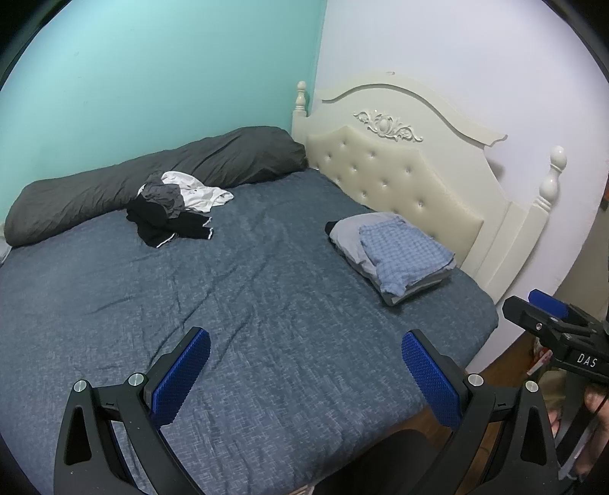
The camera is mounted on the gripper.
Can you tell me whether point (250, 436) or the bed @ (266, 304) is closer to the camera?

It's point (250, 436).

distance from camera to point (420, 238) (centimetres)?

Somewhere near 64.5cm.

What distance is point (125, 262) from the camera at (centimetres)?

Point (125, 262) sits about 61.9cm away.

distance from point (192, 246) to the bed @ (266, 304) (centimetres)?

The distance is about 36.1cm.

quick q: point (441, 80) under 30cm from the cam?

No

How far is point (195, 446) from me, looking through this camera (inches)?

Around 11.4in.

